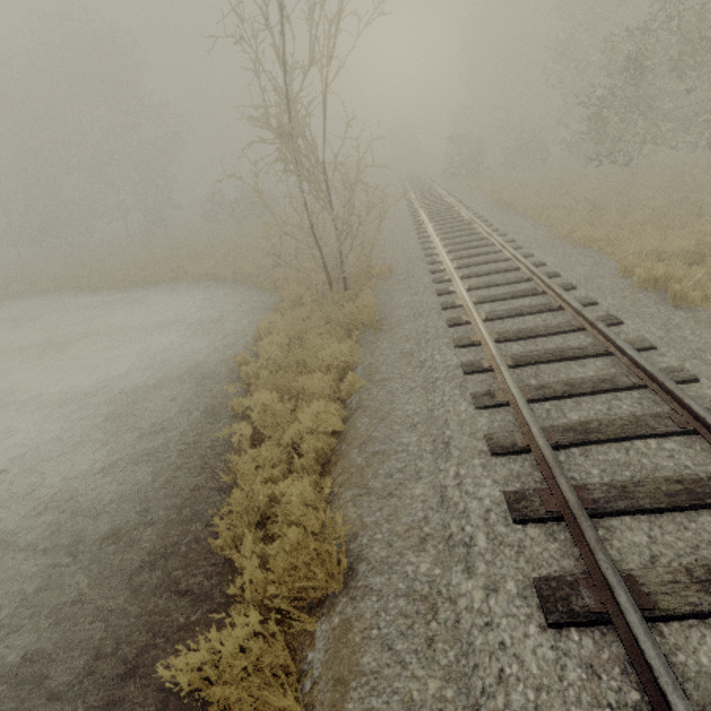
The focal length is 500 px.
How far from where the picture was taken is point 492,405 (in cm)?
615

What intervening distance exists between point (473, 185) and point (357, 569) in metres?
29.2

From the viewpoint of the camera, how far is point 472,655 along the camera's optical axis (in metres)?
3.51

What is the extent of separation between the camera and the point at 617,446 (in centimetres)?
509

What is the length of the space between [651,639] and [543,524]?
131 centimetres

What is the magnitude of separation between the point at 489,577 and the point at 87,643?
394 cm

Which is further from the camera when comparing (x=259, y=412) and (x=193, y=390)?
(x=193, y=390)

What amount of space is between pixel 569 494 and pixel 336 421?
11.7 feet

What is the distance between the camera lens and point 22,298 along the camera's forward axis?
26.8 m

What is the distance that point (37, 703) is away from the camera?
14.5 feet

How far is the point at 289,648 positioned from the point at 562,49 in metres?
28.4

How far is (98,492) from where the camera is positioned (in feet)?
24.3

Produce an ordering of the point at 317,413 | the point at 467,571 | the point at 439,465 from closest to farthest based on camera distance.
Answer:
the point at 467,571, the point at 439,465, the point at 317,413

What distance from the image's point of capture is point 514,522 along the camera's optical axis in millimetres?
4357

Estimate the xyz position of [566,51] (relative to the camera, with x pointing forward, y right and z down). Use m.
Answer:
(26.74, 11.15, -16.11)

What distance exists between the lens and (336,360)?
9.23m

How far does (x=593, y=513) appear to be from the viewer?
427 centimetres

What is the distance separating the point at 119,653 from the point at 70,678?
0.44m

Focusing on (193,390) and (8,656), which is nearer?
(8,656)

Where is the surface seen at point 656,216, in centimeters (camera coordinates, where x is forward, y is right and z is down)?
(1438, 843, -390)

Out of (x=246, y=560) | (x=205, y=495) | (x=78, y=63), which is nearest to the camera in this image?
(x=246, y=560)
